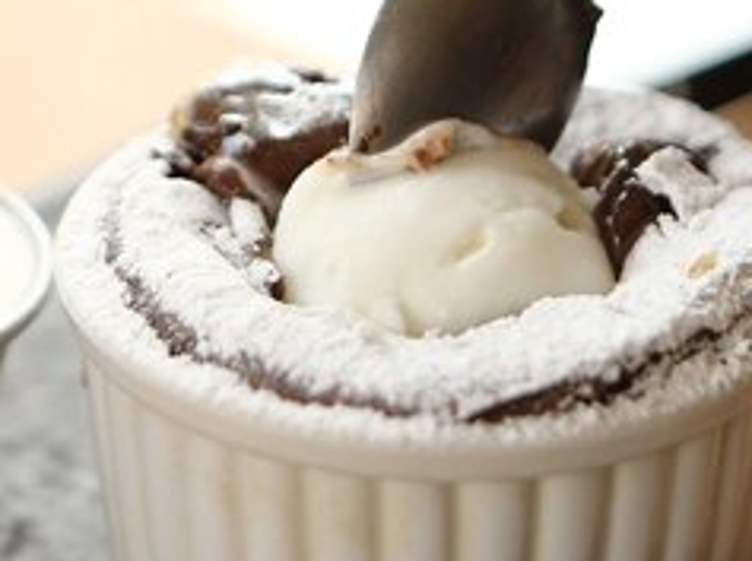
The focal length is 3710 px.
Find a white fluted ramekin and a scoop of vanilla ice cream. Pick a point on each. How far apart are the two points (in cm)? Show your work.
White fluted ramekin: at (433, 521), depth ≈ 45.7 cm
Scoop of vanilla ice cream: at (439, 232), depth ≈ 47.2 cm
Offset in the image plane ≈ 3.5 cm
Depth offset = 47.2 − 45.7 = 1.5 cm
Total distance = √(offset in the image plane² + depth offset²) = √(3.5² + 1.5²) = 3.8 cm
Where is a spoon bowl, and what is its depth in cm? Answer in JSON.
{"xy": [480, 26], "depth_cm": 49.4}
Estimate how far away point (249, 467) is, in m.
0.458
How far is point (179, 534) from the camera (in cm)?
47.4
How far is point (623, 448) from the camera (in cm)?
45.6
